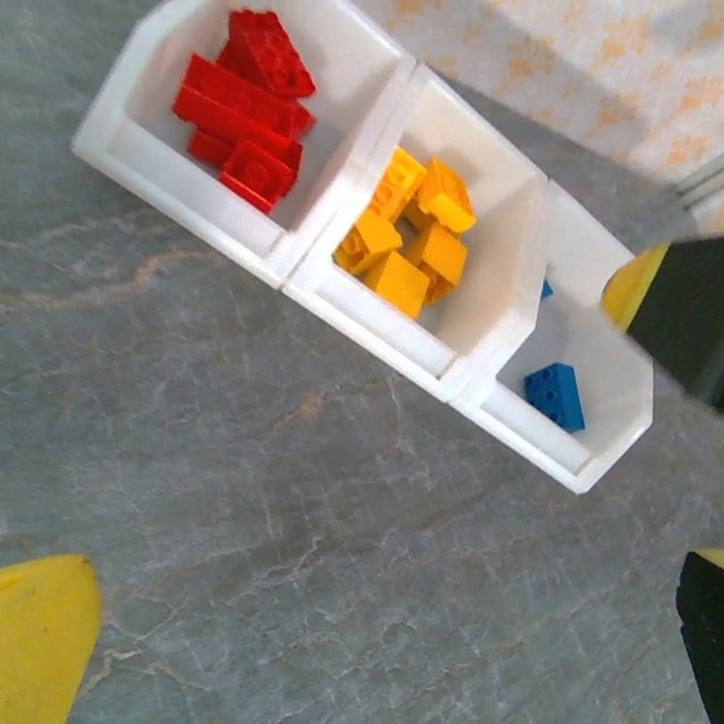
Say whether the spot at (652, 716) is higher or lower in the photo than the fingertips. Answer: Lower.
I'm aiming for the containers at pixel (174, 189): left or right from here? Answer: Left.
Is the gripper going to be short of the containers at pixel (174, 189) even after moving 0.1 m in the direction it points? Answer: Yes.
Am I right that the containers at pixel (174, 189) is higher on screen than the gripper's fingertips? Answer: Yes.
